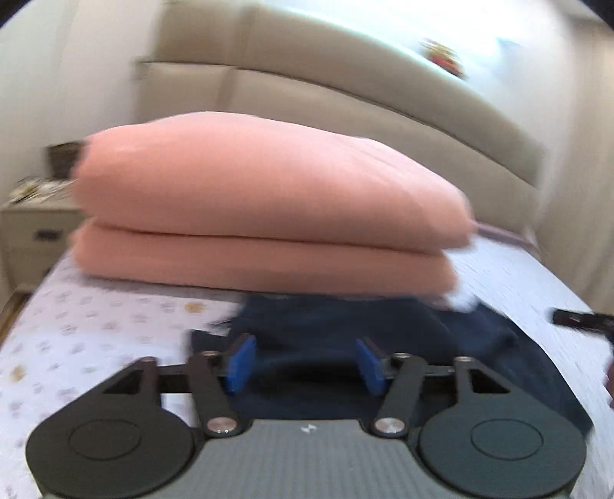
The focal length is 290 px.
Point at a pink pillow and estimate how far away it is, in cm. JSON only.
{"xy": [246, 264], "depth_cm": 34.6}
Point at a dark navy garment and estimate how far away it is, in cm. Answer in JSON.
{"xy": [306, 375], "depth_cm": 22.8}
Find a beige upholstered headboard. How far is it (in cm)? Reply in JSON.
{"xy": [233, 56], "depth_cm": 68.2}
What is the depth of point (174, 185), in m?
0.29
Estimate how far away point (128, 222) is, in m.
0.28
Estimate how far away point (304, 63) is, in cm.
74.6
